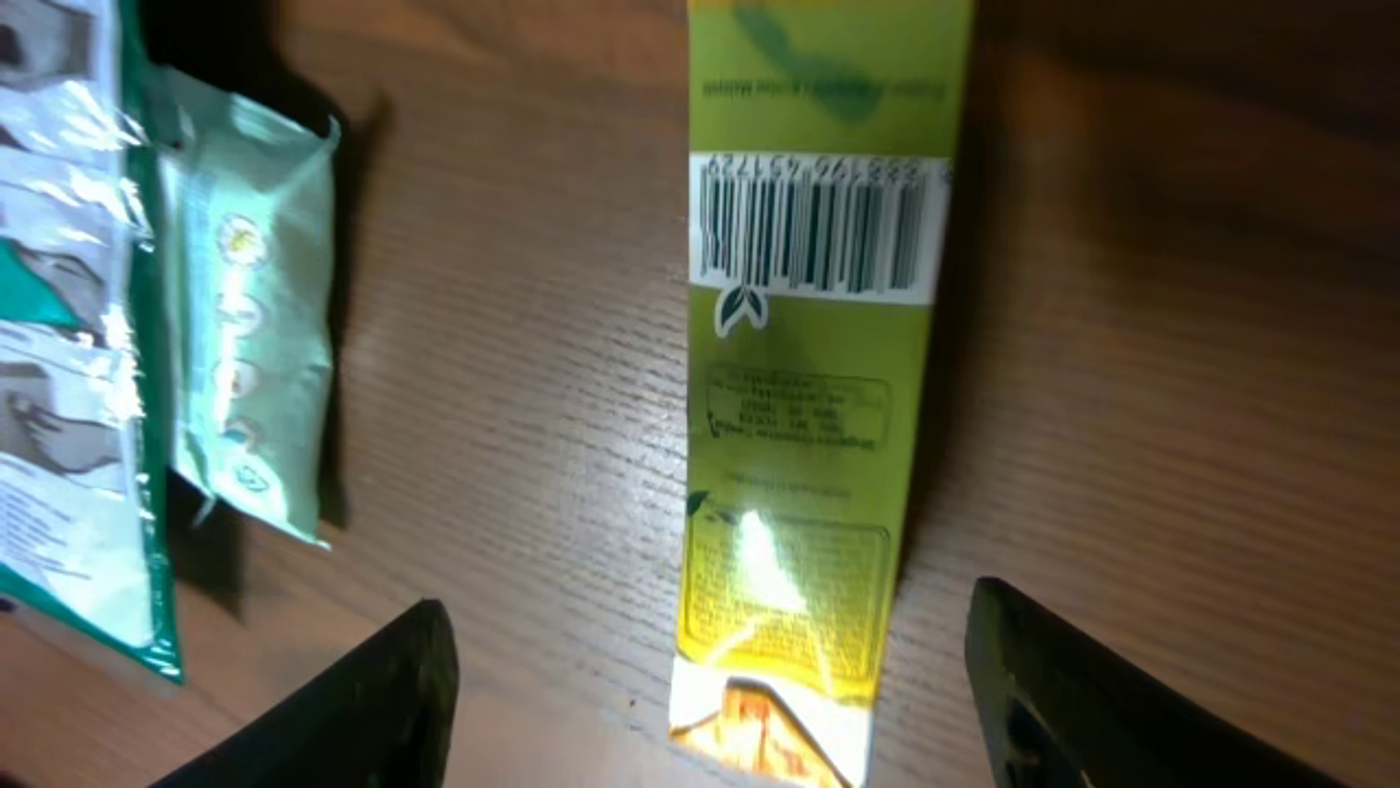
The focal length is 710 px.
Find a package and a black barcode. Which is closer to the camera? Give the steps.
Package: pixel (246, 163), depth ≈ 17.1 cm
Black barcode: pixel (814, 226), depth ≈ 12.1 cm
Comparison: 12.1 < 17.1
Closer to the camera: black barcode
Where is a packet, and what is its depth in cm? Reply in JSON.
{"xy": [84, 568], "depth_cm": 22.3}
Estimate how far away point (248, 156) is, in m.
0.173
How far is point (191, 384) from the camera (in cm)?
19.2
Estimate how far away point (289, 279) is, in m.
0.180
